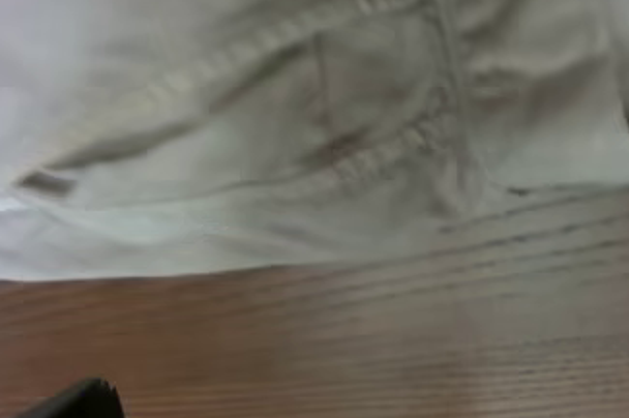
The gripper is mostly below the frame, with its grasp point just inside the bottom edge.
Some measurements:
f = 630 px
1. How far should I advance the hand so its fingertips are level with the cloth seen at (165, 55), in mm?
Projected onto the approach axis, the distance from the fingertips to the cloth seen at (165, 55) comes to 97 millimeters.
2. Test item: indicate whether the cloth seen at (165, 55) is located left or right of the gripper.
Aligning the TCP with the cloth seen at (165, 55) requires a shift to the left.
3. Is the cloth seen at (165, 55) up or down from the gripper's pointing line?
For pointing at the cloth seen at (165, 55), the required vertical shift in the gripper frame is up.
